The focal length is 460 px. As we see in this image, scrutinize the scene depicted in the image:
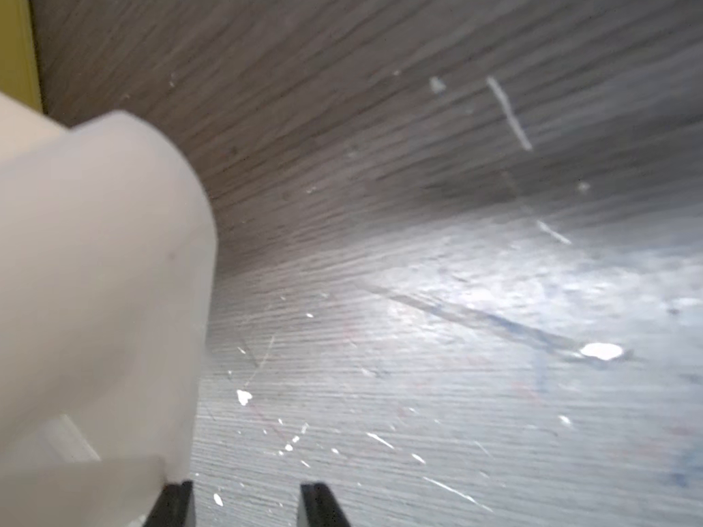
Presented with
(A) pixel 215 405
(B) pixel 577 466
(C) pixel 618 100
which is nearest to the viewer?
(C) pixel 618 100

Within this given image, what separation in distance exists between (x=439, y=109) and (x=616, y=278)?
0.050m

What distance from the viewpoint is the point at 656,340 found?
0.114 metres

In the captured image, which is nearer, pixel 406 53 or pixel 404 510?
pixel 406 53

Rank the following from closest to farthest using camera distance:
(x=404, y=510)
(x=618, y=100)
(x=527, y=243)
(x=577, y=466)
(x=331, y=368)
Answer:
(x=618, y=100), (x=527, y=243), (x=577, y=466), (x=331, y=368), (x=404, y=510)

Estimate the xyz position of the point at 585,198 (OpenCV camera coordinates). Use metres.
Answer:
(0.046, -0.013, 0.105)

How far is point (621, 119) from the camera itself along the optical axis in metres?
0.096

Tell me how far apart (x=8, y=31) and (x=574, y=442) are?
0.217 m

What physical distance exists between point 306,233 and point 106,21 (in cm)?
9.4

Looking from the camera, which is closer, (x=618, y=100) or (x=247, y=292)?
(x=618, y=100)

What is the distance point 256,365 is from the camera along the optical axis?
0.188 meters

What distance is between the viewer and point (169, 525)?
7.7 centimetres

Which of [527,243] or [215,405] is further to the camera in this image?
[215,405]

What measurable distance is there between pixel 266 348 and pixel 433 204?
0.302 ft

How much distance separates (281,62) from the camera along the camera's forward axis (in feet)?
0.387

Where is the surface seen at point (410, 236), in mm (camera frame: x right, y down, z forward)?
(14, -7, 127)

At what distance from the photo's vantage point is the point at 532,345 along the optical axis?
128 mm

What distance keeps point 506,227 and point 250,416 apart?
0.146 m

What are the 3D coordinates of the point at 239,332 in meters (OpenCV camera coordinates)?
(-0.047, 0.026, 0.183)

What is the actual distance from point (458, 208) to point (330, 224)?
0.121 ft

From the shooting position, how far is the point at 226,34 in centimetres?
12.0

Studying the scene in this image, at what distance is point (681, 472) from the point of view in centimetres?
12.8

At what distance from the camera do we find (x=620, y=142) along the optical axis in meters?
0.098
